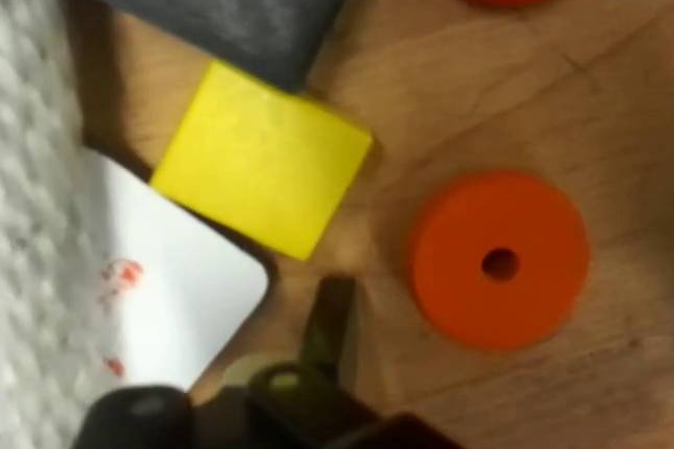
Quick check: width of the square yellow block? Measure in m. 0.032 m.
How far is the round orange disc from me, looking through this camera? Measure in m. 0.150 m.
From where this photo was taken, how far away is the square yellow block? Measure in m. 0.137 m.
